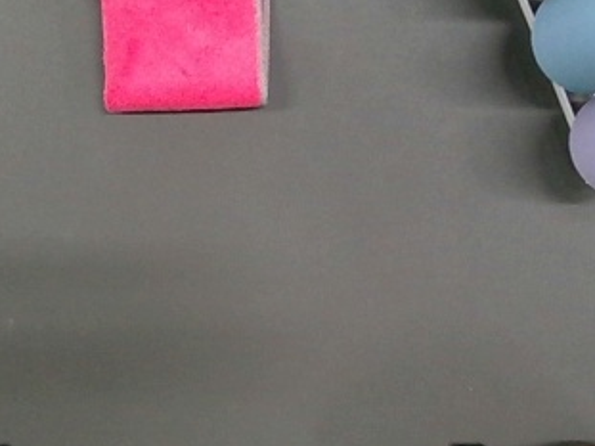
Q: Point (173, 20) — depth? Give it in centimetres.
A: 52.8 centimetres
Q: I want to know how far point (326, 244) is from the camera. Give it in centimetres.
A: 58.9 centimetres
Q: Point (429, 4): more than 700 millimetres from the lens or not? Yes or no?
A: no
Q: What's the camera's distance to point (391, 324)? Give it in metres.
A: 0.605 metres
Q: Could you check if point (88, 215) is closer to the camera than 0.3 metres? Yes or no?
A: no
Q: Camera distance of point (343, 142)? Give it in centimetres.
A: 57.2 centimetres
